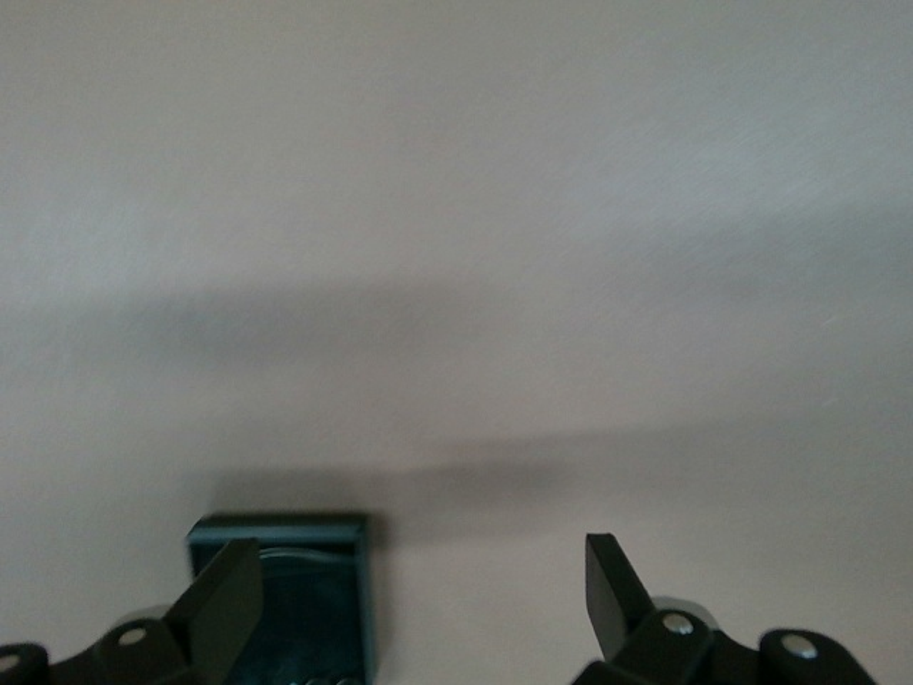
### Under 6 cm from my fingertips to the phone at x=293, y=591?
No.

